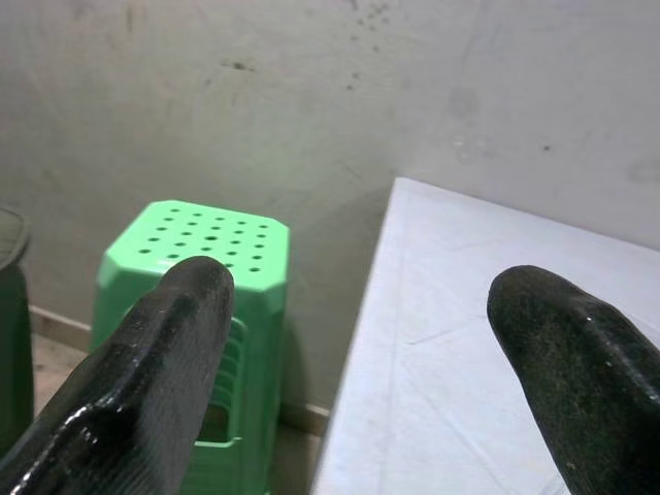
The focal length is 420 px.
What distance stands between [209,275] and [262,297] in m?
0.51

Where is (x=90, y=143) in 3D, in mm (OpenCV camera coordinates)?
(-520, -224, 885)

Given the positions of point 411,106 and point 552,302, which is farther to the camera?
point 411,106

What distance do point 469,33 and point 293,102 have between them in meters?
0.34

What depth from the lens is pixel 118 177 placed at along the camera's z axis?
0.90 m

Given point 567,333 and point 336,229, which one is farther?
point 336,229

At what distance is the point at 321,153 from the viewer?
2.692 feet

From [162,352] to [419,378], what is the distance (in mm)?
205

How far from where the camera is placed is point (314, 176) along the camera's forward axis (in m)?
0.84

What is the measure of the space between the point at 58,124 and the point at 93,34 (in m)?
0.20

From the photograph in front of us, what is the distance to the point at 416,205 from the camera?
63.8 centimetres

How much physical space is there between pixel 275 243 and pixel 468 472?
567 millimetres

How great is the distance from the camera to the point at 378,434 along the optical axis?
0.20m

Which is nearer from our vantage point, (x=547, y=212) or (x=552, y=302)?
(x=552, y=302)

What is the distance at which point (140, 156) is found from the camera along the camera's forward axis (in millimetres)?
876

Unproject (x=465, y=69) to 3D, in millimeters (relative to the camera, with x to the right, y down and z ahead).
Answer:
(237, -324, 752)

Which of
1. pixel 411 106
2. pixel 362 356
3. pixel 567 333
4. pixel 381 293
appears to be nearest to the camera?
pixel 567 333

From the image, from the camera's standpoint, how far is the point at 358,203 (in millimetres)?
840

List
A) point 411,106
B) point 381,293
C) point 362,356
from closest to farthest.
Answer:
1. point 362,356
2. point 381,293
3. point 411,106

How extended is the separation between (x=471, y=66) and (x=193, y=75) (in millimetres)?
528

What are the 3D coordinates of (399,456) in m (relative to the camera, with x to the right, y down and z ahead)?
(0.030, 0.094, 0.190)

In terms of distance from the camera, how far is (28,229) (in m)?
0.63

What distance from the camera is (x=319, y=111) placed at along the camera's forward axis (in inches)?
31.46
